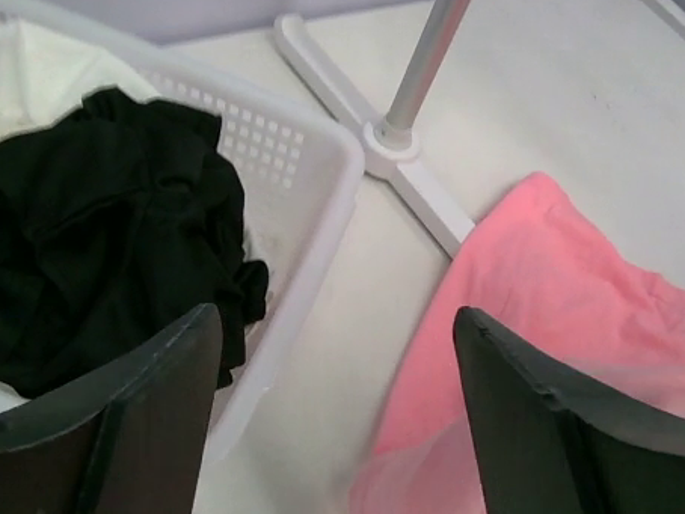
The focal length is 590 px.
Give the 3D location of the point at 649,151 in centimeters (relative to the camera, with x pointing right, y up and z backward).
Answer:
(33.7, 11.6, -63.5)

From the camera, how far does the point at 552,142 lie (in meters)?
0.61

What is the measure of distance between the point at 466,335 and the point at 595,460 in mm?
70

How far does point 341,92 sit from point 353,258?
0.17 metres

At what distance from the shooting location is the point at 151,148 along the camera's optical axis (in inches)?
13.48

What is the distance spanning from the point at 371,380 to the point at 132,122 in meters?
0.24

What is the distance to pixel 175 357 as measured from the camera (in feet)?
0.36

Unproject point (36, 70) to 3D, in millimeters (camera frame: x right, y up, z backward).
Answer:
(-210, 129, -401)

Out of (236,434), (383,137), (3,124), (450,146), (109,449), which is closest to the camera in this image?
(109,449)

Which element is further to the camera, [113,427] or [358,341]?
[358,341]

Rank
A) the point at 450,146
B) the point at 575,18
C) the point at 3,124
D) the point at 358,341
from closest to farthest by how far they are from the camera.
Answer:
the point at 3,124
the point at 358,341
the point at 450,146
the point at 575,18

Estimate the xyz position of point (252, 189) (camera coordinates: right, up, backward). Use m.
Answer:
(-0.071, 0.053, -0.464)

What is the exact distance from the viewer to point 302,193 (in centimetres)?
44.6

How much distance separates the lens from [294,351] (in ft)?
1.41

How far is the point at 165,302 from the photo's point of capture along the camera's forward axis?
30.7 cm

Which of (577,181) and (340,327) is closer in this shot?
(340,327)

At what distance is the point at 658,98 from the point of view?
0.69m

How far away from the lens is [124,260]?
0.32 meters

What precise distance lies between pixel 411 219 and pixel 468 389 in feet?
1.27

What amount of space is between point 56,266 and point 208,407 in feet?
0.66

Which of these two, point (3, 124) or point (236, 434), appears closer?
point (236, 434)

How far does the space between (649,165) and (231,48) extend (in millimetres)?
457

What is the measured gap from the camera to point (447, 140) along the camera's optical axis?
1.906 ft
